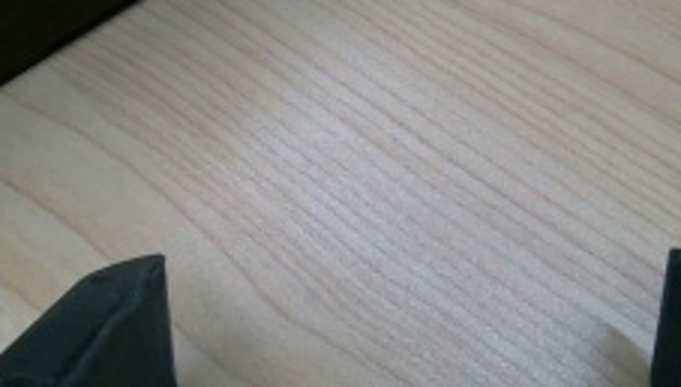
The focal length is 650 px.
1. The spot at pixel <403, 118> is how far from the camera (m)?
About 0.131m from the camera.
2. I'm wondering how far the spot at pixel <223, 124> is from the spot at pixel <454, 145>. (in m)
I'd say 0.045m.
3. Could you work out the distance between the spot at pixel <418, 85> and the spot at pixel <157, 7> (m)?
They're about 0.062m apart.
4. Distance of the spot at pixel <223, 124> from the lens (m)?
The spot at pixel <223, 124> sits about 0.131m away.
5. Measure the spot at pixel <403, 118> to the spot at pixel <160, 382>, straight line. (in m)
Approximately 0.071m.
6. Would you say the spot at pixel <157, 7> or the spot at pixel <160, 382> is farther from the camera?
The spot at pixel <157, 7> is deeper.
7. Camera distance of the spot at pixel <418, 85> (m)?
About 0.135m from the camera.
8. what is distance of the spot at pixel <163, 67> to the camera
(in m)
Roughly 0.140m.
